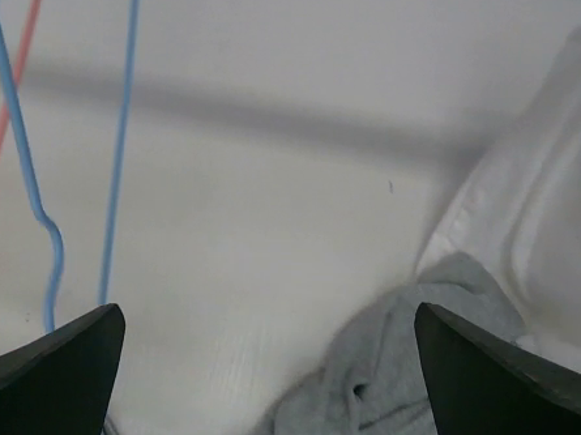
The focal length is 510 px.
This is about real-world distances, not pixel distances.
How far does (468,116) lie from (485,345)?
0.493 m

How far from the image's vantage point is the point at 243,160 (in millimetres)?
554

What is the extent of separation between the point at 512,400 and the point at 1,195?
589mm

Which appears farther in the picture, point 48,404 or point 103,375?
point 103,375

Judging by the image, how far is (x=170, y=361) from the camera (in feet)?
1.628

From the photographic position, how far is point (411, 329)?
467 millimetres

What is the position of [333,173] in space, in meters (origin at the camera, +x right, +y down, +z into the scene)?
(0.045, -0.046, 0.546)

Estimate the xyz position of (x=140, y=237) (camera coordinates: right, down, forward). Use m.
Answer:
(-0.159, 0.021, 0.534)

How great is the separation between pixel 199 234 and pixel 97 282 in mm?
118

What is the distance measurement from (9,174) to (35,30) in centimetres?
18.1

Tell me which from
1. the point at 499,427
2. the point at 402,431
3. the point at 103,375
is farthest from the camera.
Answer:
the point at 402,431

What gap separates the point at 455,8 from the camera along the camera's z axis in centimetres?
59.8

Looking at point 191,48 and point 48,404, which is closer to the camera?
point 48,404

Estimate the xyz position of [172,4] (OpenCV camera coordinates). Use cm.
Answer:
(-13.9, -24.9, 61.3)

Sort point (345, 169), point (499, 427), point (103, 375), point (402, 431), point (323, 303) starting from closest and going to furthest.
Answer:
1. point (499, 427)
2. point (103, 375)
3. point (402, 431)
4. point (323, 303)
5. point (345, 169)

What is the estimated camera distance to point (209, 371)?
0.492 meters

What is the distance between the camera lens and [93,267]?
526mm

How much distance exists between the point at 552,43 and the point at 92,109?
20.32 inches

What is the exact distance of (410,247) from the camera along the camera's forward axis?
521 mm

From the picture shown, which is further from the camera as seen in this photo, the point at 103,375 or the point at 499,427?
the point at 103,375

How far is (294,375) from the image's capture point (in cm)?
48.9

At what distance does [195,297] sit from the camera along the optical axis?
1.685ft

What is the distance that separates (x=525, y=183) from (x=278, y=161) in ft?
0.796
